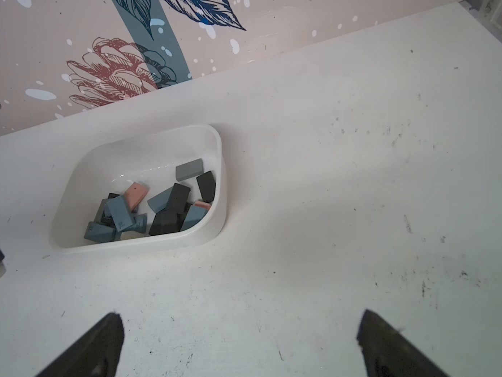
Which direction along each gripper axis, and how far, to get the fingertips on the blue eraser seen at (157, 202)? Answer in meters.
Left 0.123 m, down 0.093 m, forward 0.249 m.
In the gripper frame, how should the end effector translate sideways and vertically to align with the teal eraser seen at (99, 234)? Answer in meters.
Left 0.211 m, down 0.135 m.
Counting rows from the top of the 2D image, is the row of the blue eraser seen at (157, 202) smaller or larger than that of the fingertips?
Smaller.
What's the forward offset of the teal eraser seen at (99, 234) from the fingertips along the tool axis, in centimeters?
23.2 cm.
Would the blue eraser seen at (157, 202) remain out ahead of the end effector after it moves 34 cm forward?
No.
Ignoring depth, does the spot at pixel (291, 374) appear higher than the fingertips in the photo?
No.
